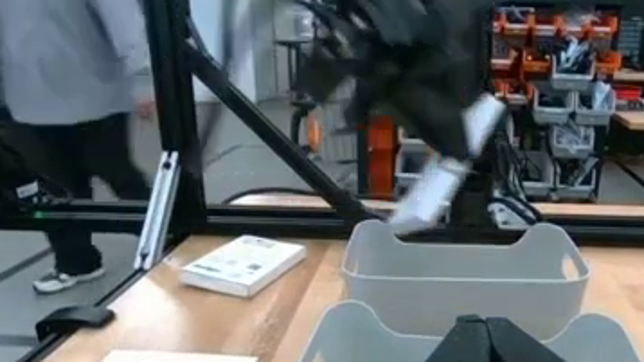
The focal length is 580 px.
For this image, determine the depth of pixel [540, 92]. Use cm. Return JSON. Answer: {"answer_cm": 211.6}
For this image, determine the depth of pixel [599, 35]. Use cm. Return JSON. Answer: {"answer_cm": 200.2}
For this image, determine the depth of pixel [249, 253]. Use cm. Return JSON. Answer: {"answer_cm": 66.5}
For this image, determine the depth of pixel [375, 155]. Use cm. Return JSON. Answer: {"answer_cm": 255.5}
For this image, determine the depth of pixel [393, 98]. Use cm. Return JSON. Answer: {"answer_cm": 43.4}
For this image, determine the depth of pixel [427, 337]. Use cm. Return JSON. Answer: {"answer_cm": 38.9}
